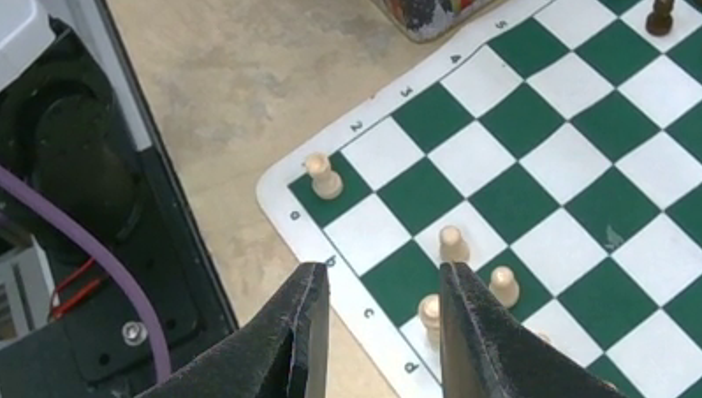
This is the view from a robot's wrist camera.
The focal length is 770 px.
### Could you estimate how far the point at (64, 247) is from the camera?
~42.7 cm

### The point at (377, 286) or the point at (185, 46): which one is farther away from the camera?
the point at (185, 46)

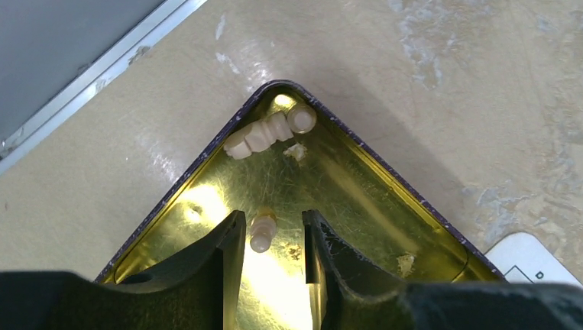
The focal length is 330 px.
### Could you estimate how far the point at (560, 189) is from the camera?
~20.9 cm

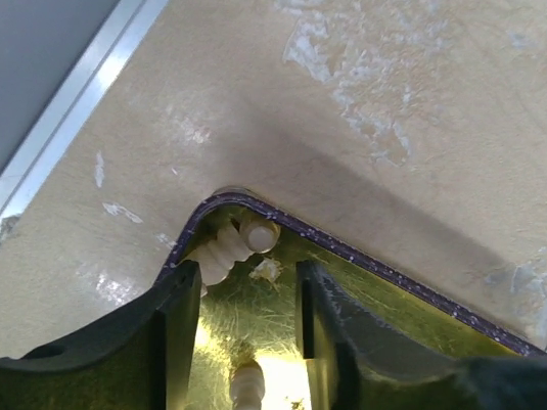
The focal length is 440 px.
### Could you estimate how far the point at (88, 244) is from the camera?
~18.8 cm

